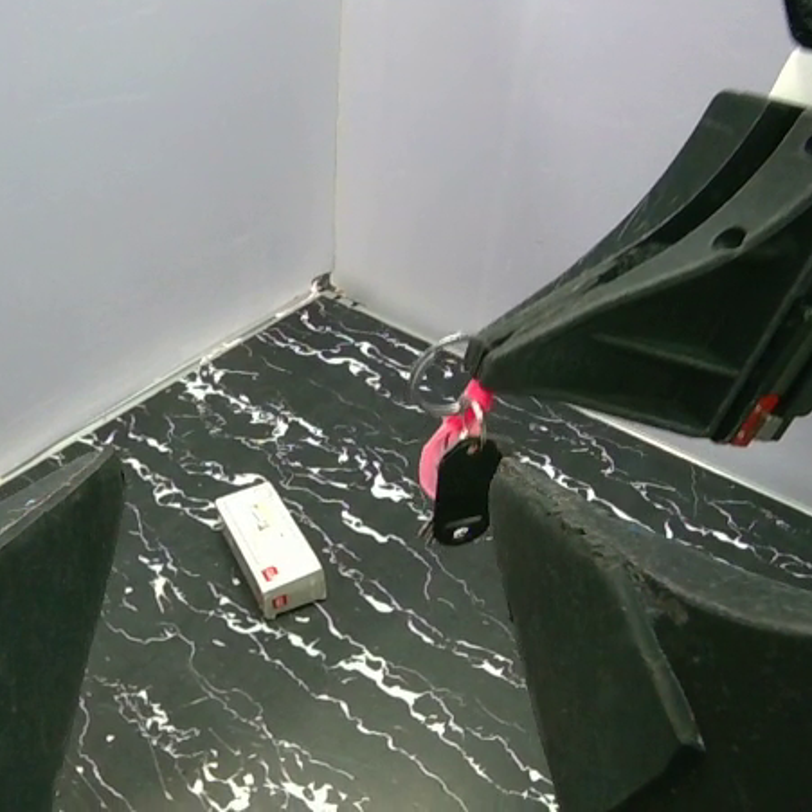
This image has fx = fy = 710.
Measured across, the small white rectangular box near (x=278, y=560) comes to 57 mm.
